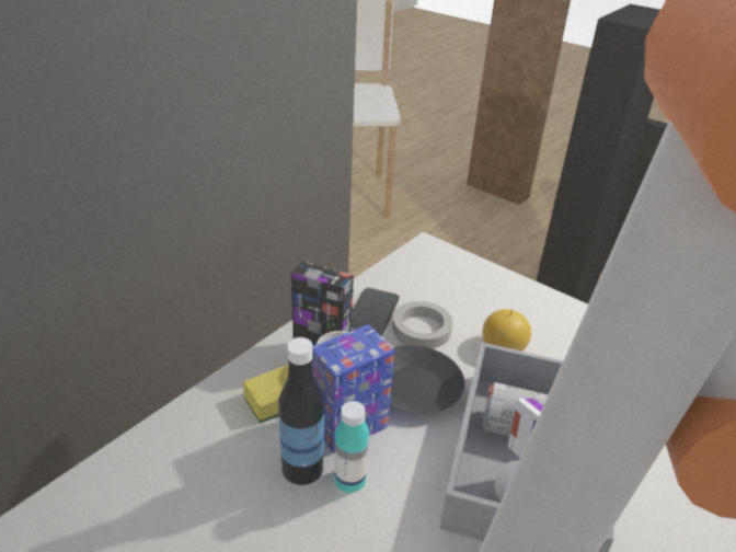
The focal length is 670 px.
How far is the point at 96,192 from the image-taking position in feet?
3.387

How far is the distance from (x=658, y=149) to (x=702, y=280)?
2.35 inches

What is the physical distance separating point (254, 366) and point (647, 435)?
2.759 ft

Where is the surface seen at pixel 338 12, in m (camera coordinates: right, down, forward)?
(-0.058, -0.516, 1.306)

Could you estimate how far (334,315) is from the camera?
1050mm

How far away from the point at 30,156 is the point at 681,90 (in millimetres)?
898

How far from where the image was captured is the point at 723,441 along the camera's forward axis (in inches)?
13.35

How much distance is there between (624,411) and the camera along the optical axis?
1.093ft

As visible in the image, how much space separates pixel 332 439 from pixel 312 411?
0.127m

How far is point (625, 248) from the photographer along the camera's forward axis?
31.0 centimetres

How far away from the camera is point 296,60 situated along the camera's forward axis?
1265 millimetres

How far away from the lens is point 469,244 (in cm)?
280.3

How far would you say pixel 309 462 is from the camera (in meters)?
0.899

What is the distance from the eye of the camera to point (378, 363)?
36.10 inches

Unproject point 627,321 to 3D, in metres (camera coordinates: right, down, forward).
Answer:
(0.120, 0.021, 0.313)

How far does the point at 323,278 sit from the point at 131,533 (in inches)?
17.40

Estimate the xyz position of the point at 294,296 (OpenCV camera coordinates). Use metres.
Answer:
(-0.119, 0.032, 1.062)
